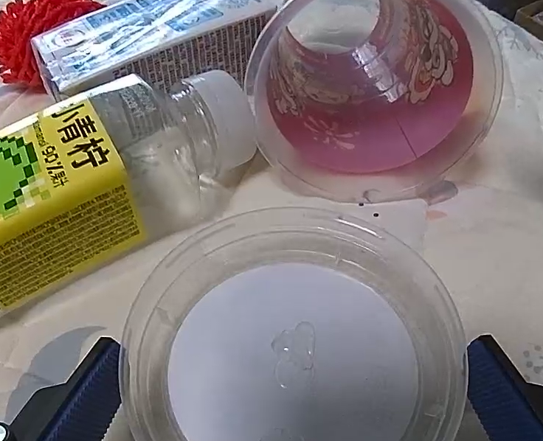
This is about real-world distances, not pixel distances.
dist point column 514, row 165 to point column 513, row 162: 0.2 cm
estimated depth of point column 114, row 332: 14.3 cm
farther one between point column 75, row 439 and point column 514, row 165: point column 514, row 165
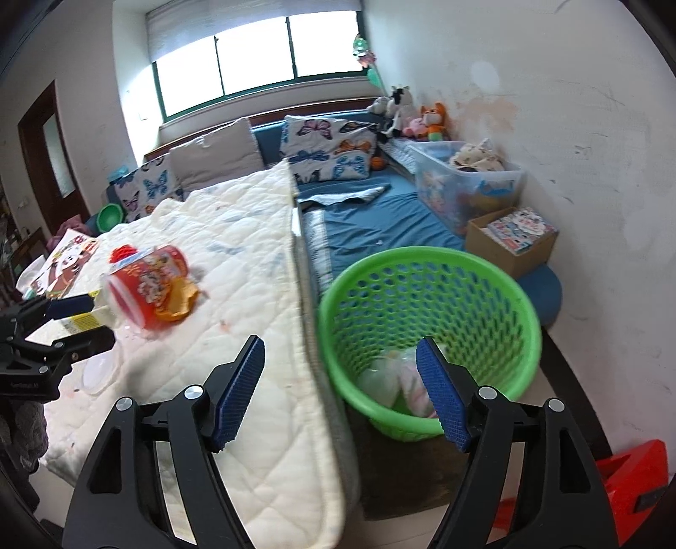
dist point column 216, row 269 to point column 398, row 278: 26.8 cm
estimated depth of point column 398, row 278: 39.3 cm
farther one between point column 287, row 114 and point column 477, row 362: point column 287, row 114
